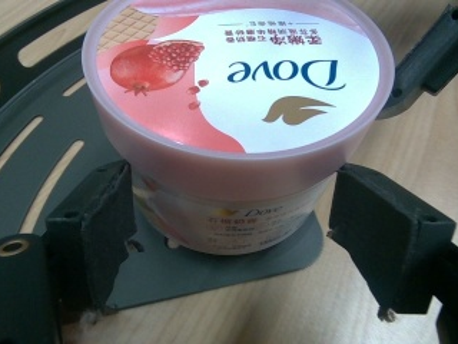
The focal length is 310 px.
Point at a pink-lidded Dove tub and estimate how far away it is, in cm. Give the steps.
Location: (239, 86)
Endpoints: (103, 127), (368, 127)
Apparent size = 368 - 103 = 265 px
Physical size ~ 6.4 cm
Distance from the camera = focal length * physical size / apparent size = 310 * 6.4 / 265 = 7.5 cm
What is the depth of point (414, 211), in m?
0.068
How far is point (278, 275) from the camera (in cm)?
13.8
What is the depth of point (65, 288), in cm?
6.8
